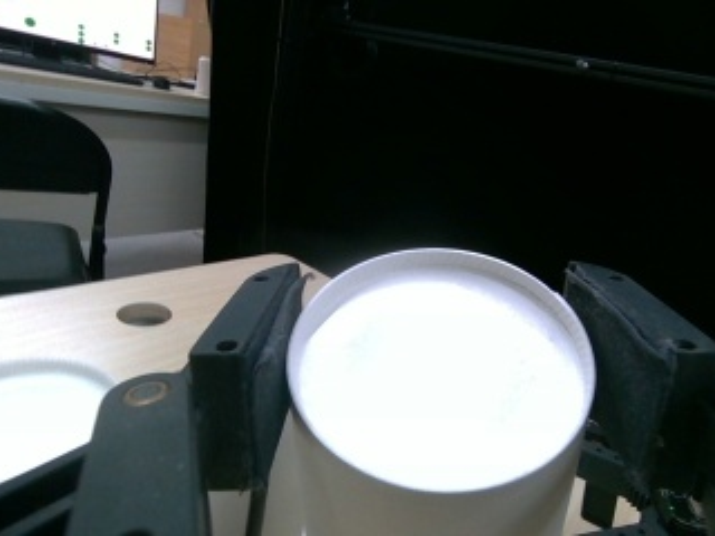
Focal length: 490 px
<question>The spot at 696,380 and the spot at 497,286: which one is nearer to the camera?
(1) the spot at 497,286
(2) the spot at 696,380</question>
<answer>(2) the spot at 696,380</answer>
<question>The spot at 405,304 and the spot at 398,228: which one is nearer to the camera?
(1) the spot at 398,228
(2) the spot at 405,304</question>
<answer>(2) the spot at 405,304</answer>
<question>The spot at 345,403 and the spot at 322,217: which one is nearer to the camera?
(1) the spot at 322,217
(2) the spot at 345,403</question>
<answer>(2) the spot at 345,403</answer>
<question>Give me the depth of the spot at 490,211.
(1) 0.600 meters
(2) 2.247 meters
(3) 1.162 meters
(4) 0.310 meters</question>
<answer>(3) 1.162 meters</answer>
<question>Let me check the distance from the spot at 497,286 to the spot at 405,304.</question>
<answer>0.019 meters.</answer>
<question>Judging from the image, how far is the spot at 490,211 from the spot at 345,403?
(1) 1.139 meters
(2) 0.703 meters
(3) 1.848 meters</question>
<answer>(1) 1.139 meters</answer>
